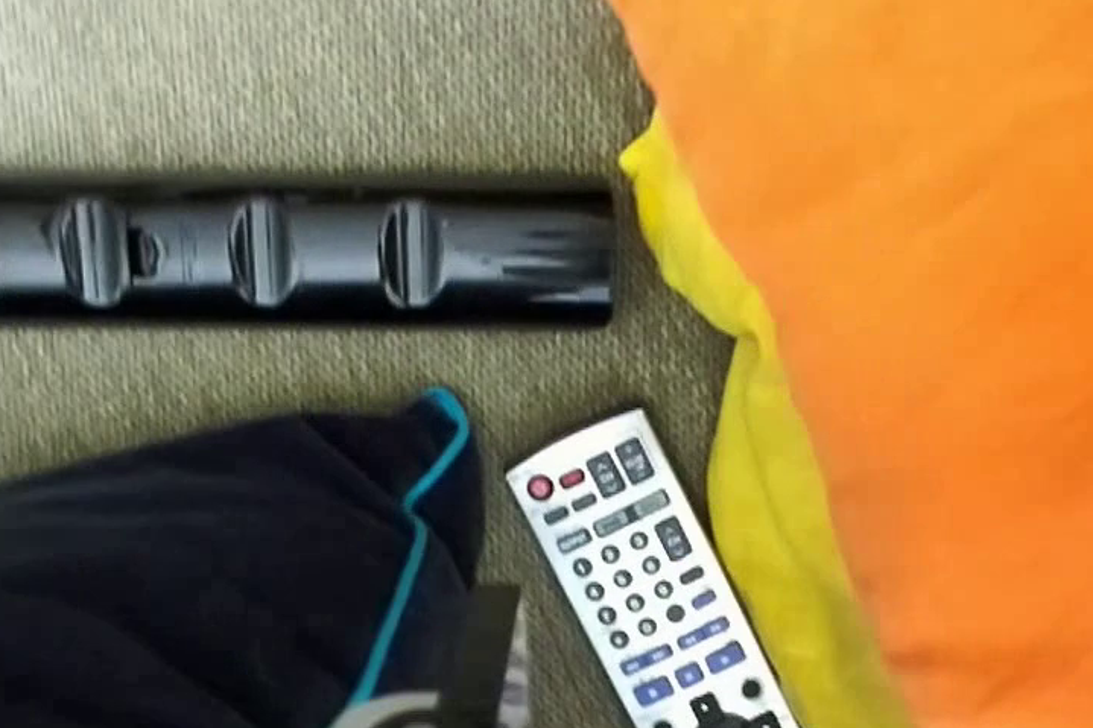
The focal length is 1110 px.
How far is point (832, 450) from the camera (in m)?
0.223
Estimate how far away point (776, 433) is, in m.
0.307
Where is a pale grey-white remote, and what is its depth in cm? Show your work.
Position in the image: (602, 500)
Edge pixels: (618, 692), (748, 627)
Apparent size = √((748 - 618)² + (692 - 627)²) = 145 px
Actual size ≈ 4.9 cm
Distance from the camera = focal length × actual size / apparent size = 1110 × 4.9 / 145 = 37.5 cm
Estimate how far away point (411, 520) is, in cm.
32.3
